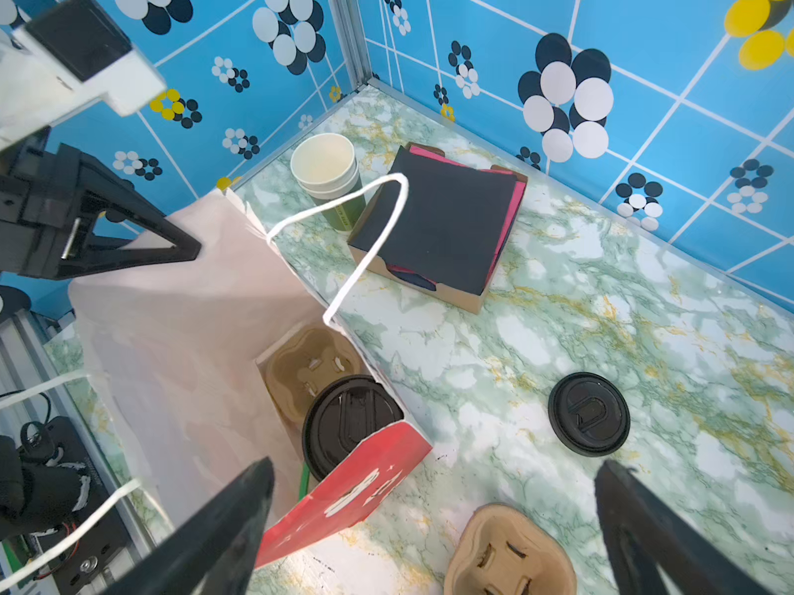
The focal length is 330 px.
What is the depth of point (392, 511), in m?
0.377
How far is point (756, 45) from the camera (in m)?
0.325
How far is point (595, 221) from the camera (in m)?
0.540
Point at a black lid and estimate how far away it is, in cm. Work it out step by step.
Location: (589, 414)
Edge pixels: (555, 433), (622, 395)
Size in the image = √((622 - 555)² + (433 - 395)²) = 77 px
True size ≈ 9.1 cm
Depth = focal length × true size / size in the image = 330 × 9.1 / 77 = 39.0 cm
